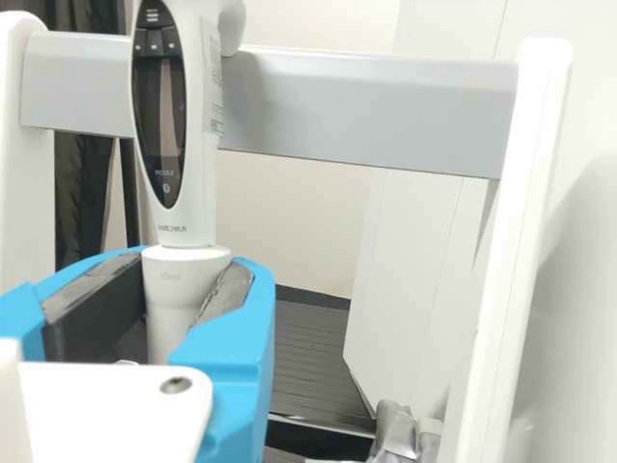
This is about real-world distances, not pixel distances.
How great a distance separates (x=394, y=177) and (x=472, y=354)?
242 mm

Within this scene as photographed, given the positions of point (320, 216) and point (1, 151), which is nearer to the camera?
point (1, 151)

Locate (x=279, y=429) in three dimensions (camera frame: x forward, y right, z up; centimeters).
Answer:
(49.3, -3.9, -23.1)

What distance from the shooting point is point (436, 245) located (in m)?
0.336

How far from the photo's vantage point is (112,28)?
96.5 centimetres

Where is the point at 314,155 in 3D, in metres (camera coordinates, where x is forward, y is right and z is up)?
(0.204, 0.001, 0.037)

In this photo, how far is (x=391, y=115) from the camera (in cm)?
19.4

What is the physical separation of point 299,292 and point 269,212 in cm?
22.7

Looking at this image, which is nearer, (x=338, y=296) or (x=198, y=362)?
(x=198, y=362)

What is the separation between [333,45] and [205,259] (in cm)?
90.5

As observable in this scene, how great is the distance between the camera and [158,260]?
12.0 cm

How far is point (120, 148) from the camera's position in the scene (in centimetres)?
106.5

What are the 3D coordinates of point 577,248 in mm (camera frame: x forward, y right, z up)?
(230, 143, -9)

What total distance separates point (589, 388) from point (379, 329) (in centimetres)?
22.2

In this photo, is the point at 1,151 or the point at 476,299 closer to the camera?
the point at 476,299

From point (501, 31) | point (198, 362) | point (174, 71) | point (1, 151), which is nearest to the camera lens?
point (198, 362)

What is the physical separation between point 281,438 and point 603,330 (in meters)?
0.384

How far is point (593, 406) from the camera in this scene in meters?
0.224

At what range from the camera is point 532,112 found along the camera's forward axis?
17.9 centimetres

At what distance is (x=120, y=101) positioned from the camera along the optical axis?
0.219 metres

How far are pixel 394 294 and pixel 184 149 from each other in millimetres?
315

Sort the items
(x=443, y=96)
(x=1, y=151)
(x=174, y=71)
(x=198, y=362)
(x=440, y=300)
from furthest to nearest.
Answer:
1. (x=440, y=300)
2. (x=1, y=151)
3. (x=443, y=96)
4. (x=174, y=71)
5. (x=198, y=362)

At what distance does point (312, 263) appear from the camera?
1.098m
